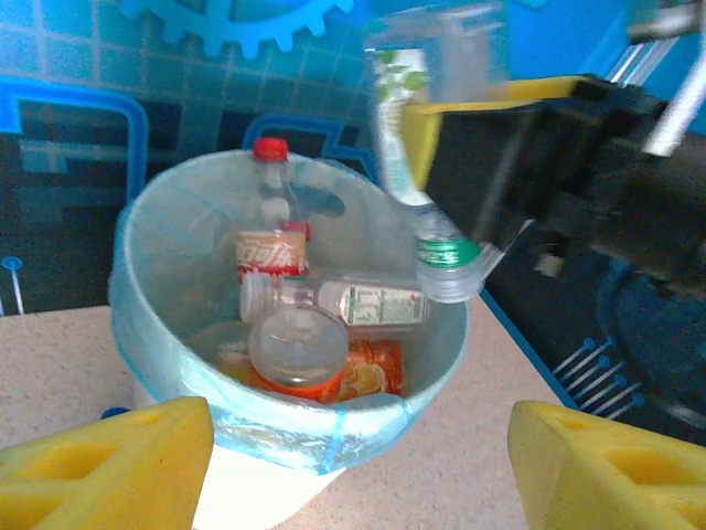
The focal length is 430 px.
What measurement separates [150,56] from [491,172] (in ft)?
1.137

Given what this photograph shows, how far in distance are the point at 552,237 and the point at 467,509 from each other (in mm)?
494

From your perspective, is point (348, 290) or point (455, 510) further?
point (455, 510)

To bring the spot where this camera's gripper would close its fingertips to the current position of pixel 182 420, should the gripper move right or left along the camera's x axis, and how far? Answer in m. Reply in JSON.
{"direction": "left", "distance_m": 0.033}

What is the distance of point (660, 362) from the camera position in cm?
65.4

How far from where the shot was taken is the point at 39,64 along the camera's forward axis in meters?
0.346

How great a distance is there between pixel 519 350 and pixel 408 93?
0.713m

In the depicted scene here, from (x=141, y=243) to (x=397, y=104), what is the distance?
0.638 ft

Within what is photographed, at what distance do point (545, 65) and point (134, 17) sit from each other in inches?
20.21

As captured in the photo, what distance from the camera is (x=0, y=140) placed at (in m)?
0.373

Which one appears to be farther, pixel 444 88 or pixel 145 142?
pixel 145 142

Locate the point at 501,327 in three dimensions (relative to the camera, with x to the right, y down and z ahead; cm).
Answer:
(29.0, 12.3, 83.7)

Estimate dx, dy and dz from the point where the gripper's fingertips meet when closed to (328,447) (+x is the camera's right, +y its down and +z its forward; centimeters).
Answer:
(-1.6, 7.1, 15.3)

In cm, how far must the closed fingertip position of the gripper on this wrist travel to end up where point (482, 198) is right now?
11.7

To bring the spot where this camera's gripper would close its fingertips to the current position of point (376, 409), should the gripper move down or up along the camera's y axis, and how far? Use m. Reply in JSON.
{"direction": "down", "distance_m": 0.048}

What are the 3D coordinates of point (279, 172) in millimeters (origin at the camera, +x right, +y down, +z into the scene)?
(-70, -88, 412)

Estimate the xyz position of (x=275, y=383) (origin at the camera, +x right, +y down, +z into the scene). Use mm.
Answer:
(-43, 66, 237)

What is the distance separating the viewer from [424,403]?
0.887 ft

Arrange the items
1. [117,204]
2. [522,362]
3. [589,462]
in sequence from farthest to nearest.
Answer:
[522,362]
[117,204]
[589,462]

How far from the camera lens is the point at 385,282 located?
36.5cm

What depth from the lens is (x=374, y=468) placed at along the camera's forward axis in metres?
0.536

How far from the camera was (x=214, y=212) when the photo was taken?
372 mm

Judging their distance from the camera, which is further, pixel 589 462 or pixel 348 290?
pixel 348 290

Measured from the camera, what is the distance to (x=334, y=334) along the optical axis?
257 millimetres

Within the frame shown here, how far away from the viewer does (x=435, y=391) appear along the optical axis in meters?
0.272

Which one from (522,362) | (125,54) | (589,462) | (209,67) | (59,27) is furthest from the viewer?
(522,362)

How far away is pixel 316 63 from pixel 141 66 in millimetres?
169
